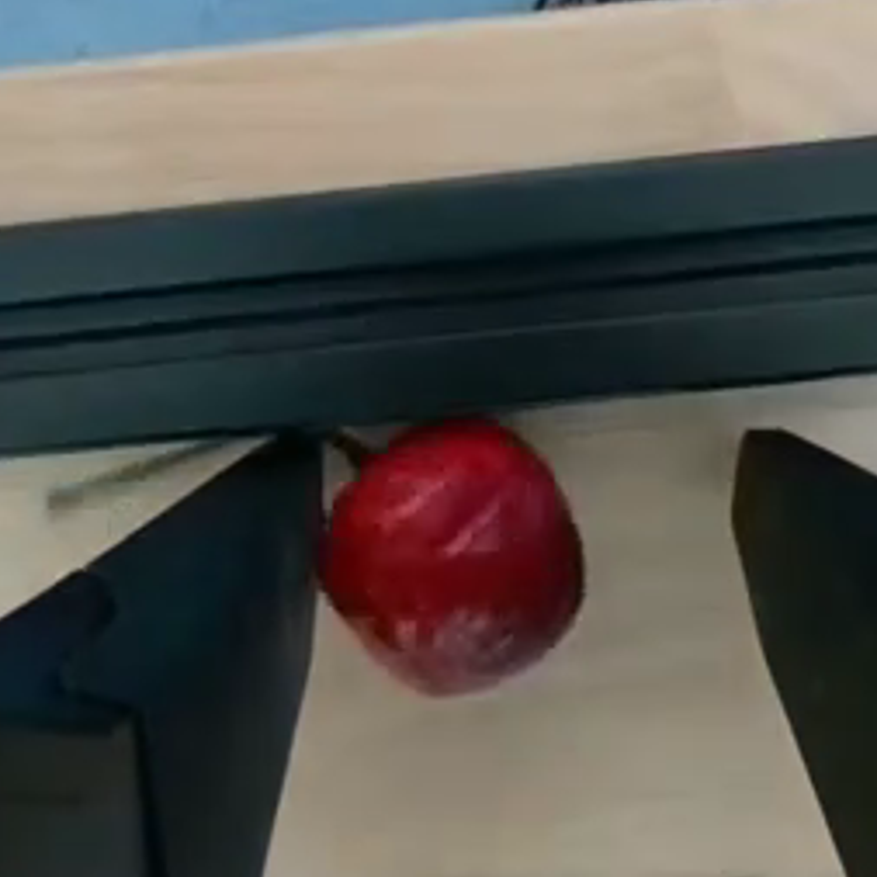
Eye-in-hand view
Q: Determine whether the red cherry @ column 455, row 556 is narrower than 3.3 centimetres.
A: Yes
